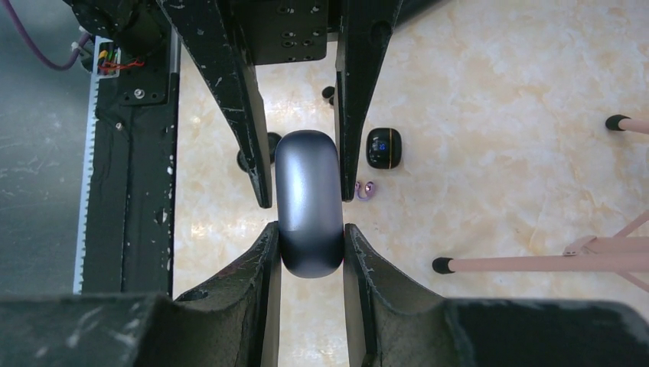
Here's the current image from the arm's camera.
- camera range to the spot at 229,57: 12.1 cm
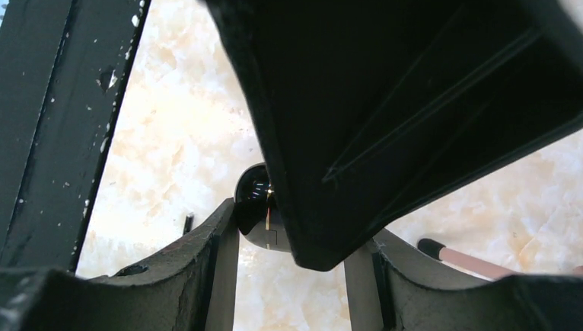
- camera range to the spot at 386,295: 7.4 cm
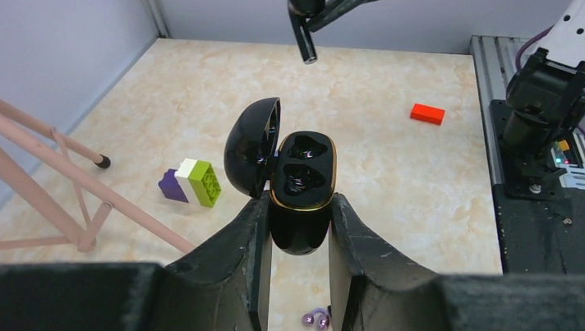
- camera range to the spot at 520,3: 65.7 cm
